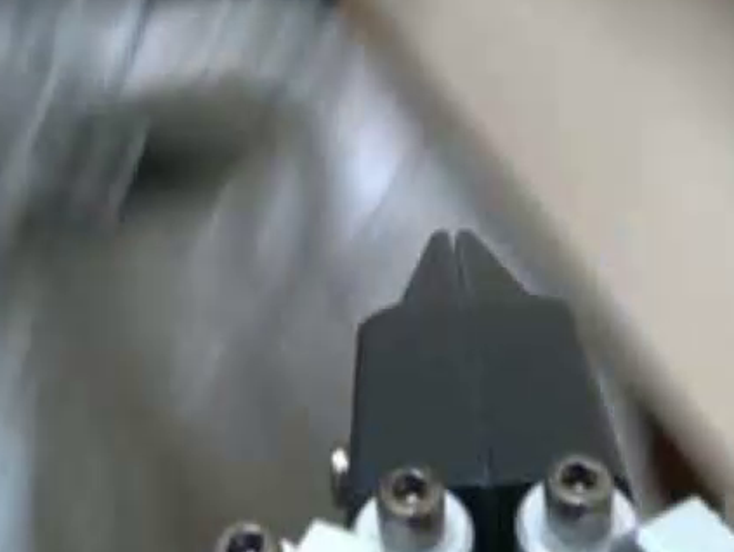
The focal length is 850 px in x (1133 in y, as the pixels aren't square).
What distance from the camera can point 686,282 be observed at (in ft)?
1.256

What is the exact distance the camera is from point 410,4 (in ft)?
1.747

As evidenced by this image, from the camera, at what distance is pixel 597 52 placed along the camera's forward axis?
15.97 inches

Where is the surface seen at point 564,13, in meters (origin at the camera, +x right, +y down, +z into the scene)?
(0.101, -0.101, 0.420)

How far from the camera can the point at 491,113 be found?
0.480 metres

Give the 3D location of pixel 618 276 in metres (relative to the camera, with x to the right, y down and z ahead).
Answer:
(0.125, 0.000, 0.415)

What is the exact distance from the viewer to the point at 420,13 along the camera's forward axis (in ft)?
1.716

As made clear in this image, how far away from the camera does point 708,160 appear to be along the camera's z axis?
0.362 metres

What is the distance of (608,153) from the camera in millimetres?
410

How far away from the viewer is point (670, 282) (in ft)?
1.279

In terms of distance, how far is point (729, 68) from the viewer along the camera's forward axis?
1.135 feet

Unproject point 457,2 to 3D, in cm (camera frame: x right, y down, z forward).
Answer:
(5.4, -12.2, 49.2)
